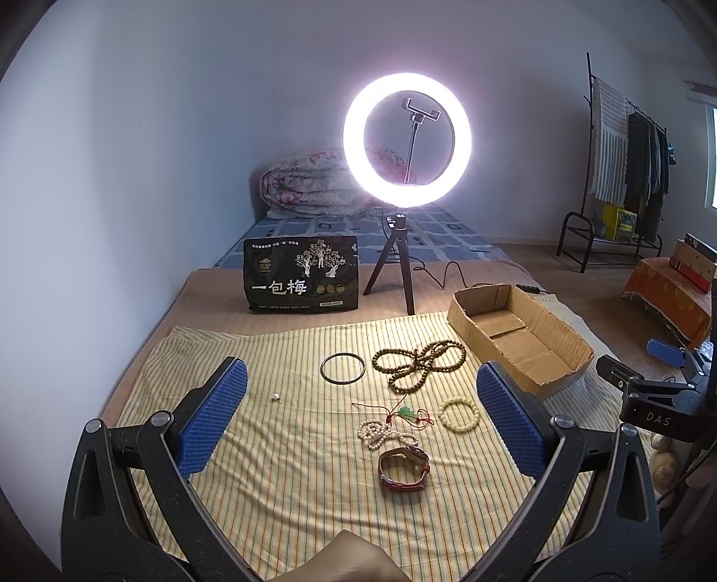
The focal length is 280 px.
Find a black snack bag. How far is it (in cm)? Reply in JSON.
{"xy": [301, 274], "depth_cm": 54.6}
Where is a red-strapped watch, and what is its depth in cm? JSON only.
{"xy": [403, 468], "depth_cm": 27.2}
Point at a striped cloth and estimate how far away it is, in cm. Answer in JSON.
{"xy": [278, 457], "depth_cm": 28.1}
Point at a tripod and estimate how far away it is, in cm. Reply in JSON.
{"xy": [401, 240], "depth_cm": 55.0}
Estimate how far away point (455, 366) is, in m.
0.41
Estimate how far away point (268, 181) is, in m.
1.18
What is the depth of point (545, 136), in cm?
156.7
